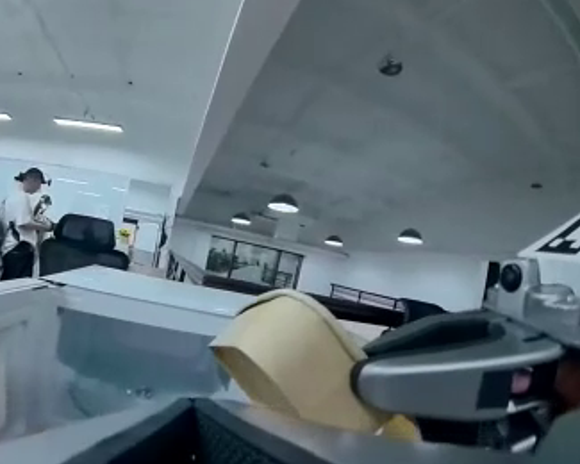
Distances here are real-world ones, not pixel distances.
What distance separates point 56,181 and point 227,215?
12.637 ft

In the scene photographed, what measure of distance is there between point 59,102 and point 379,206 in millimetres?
6891

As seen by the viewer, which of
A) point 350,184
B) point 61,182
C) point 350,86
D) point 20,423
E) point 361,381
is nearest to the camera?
point 361,381

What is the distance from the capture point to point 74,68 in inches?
112.54

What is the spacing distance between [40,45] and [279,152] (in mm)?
4060

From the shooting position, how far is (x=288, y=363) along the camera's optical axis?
0.13m

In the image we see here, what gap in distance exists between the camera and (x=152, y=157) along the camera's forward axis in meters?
4.50

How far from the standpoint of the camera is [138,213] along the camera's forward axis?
14.754 feet

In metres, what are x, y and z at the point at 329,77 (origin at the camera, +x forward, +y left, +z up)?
(3.111, -0.537, 1.769)

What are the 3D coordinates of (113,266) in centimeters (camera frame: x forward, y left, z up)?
(123.4, 94.3, -17.9)

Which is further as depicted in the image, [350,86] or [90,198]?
[90,198]

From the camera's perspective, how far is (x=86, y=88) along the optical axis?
334.3 cm

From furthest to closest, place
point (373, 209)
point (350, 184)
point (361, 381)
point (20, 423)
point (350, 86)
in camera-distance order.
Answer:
point (373, 209)
point (350, 184)
point (350, 86)
point (20, 423)
point (361, 381)

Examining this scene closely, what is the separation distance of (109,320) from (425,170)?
5291 mm

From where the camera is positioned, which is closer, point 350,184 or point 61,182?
point 61,182

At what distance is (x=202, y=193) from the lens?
598.6 centimetres

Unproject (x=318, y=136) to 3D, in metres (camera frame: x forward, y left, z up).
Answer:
(4.293, -0.480, 1.460)

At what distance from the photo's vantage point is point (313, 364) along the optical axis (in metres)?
0.13

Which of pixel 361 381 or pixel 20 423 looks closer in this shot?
pixel 361 381

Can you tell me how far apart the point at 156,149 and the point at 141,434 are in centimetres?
548.1

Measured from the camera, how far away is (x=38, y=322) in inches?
7.95

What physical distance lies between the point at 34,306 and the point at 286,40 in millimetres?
3167

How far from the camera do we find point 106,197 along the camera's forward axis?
13.405ft
